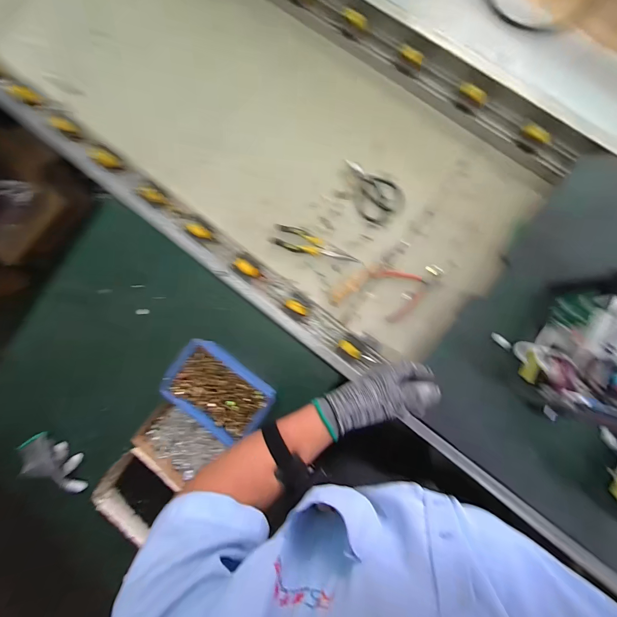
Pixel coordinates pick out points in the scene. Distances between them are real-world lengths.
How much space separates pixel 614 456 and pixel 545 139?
57.8 cm

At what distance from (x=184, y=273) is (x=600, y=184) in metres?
0.84

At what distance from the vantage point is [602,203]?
0.59m

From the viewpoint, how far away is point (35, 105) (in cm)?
73.2

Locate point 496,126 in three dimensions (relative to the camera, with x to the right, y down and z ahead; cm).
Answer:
(37.3, -36.0, 62.3)

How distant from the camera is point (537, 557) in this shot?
29.9 cm

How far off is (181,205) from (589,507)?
3.269ft

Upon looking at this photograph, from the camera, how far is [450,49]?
59.1 centimetres

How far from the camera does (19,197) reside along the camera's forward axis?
1203mm

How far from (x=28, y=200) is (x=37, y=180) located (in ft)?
0.29

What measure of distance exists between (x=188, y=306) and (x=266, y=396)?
272mm

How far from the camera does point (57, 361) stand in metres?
0.75

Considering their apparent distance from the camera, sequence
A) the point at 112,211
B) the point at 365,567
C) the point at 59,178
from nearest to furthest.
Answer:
the point at 365,567 < the point at 112,211 < the point at 59,178

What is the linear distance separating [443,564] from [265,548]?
0.15 meters

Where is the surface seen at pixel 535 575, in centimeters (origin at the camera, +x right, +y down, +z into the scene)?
(19.0, 22.3, 26.3)

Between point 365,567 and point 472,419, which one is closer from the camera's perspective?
point 365,567

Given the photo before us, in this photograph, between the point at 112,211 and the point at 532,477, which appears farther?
the point at 112,211

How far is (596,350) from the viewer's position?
0.45m

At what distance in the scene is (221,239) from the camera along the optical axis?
72.4 cm

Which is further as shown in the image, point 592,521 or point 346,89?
point 346,89

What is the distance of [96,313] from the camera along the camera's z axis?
772 mm

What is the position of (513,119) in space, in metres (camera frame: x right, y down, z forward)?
(0.392, -0.363, 0.603)

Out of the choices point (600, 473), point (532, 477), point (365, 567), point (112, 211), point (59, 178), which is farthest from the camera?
point (59, 178)
